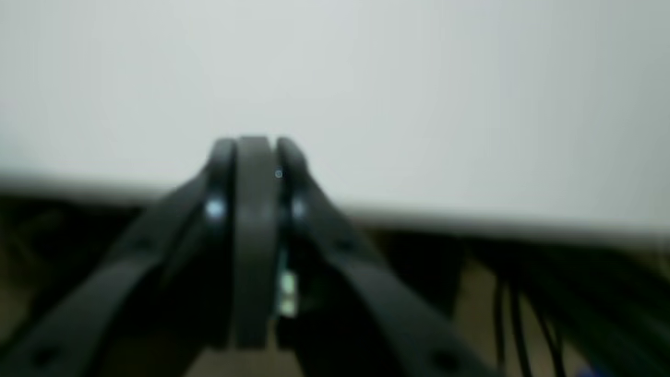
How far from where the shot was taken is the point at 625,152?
0.549 ft

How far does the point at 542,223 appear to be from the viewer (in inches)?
6.74

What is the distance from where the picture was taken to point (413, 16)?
15.5 centimetres

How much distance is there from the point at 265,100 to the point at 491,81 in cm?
6.8

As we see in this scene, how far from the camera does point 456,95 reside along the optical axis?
16.1 cm

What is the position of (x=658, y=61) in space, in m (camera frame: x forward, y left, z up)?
(0.162, -0.091, 0.036)

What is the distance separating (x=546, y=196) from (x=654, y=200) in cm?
3.1

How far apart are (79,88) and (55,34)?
0.019 meters

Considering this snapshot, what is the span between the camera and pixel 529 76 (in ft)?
0.528

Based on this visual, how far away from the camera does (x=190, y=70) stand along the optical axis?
0.154 metres

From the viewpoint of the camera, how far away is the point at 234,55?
154 mm

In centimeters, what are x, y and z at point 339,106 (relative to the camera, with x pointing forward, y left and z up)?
(16.0, 0.0, 2.6)

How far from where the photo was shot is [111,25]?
15.2cm

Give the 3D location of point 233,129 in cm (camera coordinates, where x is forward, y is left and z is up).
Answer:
(16.0, 3.3, 1.9)

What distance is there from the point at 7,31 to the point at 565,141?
18.0 cm

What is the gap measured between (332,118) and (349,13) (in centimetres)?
3.1

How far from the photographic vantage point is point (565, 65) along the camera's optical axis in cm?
16.2

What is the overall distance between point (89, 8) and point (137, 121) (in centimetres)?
3.8
